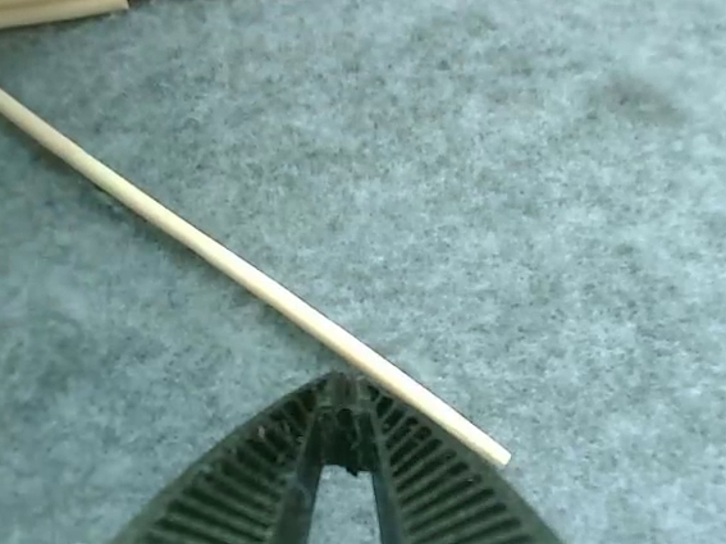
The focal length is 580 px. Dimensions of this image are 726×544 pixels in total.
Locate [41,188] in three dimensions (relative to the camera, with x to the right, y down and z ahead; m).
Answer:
(-0.093, -0.024, 0.171)

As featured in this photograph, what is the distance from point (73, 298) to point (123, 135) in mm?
50

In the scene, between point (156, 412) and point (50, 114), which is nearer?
point (156, 412)

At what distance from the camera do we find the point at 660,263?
0.495ft

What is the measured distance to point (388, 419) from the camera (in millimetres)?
110

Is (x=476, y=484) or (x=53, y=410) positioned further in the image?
(x=53, y=410)

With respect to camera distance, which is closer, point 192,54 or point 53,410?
point 53,410

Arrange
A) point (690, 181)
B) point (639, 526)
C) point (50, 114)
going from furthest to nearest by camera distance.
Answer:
point (50, 114) > point (690, 181) > point (639, 526)

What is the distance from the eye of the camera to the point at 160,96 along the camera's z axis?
177 millimetres

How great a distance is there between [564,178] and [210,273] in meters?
0.10

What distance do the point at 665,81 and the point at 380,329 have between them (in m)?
0.11

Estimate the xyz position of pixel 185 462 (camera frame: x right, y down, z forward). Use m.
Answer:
(-0.045, 0.048, 0.147)

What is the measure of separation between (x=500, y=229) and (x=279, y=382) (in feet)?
0.24

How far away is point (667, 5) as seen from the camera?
0.568ft

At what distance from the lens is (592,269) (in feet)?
0.50

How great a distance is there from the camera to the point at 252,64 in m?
0.18

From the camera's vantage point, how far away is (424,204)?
0.528 feet

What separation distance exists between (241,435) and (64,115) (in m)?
0.13

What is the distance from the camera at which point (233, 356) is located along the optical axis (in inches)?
6.02

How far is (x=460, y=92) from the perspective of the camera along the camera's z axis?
0.17m

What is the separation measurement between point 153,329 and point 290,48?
0.09 metres

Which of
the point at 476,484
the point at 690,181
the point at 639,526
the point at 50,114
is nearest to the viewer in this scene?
the point at 476,484

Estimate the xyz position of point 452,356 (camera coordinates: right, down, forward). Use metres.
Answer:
(0.023, 0.022, 0.149)
